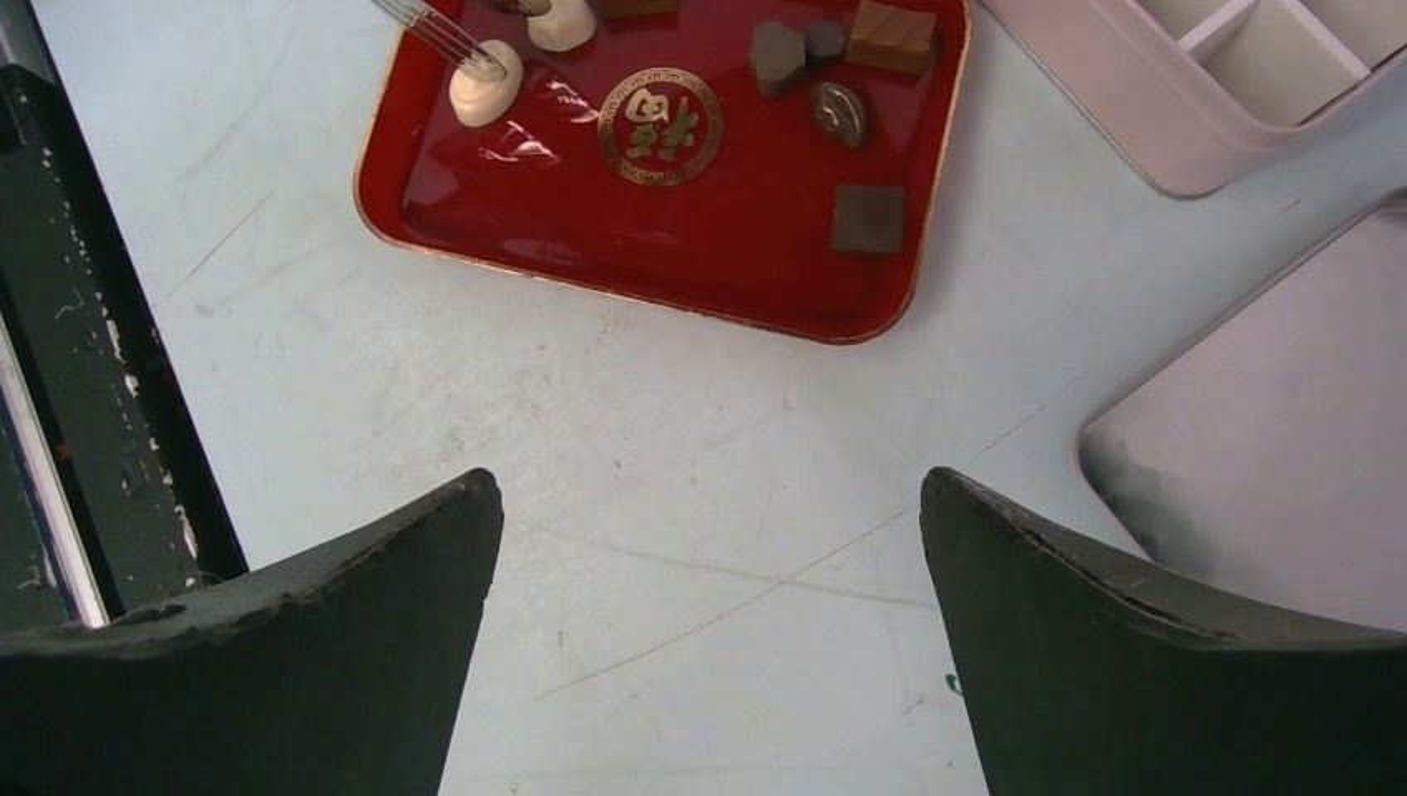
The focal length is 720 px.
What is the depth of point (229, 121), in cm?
33.6
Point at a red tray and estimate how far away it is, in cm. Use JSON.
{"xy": [510, 198], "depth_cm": 31.9}
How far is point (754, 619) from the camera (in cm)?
29.2
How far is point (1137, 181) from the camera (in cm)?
30.0
